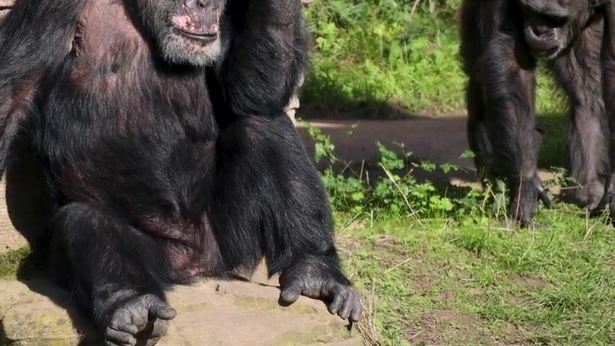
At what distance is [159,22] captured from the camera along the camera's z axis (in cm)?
1007

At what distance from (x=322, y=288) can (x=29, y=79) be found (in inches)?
60.6

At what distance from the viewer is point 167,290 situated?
32.0ft

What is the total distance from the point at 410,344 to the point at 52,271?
2.22m

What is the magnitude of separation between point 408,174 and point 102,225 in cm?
696

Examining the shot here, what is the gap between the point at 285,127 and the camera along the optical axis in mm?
10436

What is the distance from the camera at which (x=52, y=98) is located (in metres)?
9.97

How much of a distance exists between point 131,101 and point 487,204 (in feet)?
20.6

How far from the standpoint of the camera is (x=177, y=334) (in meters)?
8.93

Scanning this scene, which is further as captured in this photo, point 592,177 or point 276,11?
point 592,177

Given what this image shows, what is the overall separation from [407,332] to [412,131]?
9212mm

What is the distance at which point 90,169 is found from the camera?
10026 mm

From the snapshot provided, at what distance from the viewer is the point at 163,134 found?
33.5ft

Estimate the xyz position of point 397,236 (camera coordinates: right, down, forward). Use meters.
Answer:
(0.56, 0.39, 14.24)

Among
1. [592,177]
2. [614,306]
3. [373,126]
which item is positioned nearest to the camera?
[614,306]

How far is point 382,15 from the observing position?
25.8 metres

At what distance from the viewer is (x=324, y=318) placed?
951cm

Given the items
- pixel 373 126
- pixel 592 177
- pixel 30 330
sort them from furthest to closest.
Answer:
pixel 373 126, pixel 592 177, pixel 30 330

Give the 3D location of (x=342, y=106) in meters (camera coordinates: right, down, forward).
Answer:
(0.35, -0.66, 23.27)

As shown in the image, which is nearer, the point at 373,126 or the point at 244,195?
the point at 244,195

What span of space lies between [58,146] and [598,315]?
3.66m

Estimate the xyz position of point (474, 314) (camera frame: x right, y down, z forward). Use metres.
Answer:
(0.90, 0.76, 12.43)

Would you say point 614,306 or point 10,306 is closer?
point 10,306
